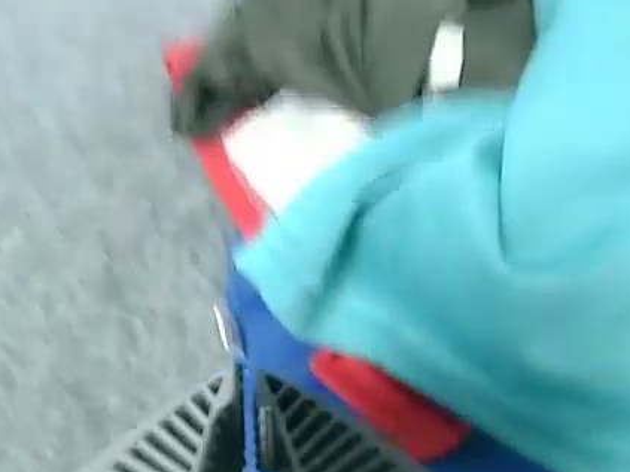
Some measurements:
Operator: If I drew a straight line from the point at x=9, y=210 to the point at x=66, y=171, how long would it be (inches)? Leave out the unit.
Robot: 0.9
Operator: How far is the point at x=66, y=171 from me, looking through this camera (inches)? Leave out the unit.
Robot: 9.7
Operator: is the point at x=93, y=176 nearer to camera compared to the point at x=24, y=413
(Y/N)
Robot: N.
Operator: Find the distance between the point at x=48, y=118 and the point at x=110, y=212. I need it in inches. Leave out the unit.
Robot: 1.9
